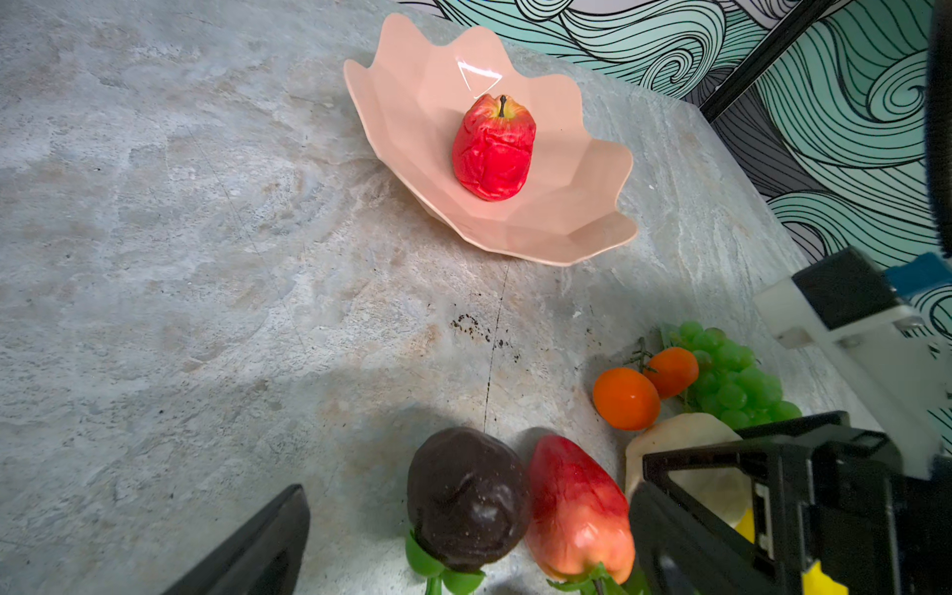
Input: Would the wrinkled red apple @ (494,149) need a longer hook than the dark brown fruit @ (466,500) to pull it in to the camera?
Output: yes
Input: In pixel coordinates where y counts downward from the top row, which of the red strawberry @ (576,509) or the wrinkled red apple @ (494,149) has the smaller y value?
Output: the wrinkled red apple
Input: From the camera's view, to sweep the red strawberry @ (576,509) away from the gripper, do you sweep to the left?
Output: no
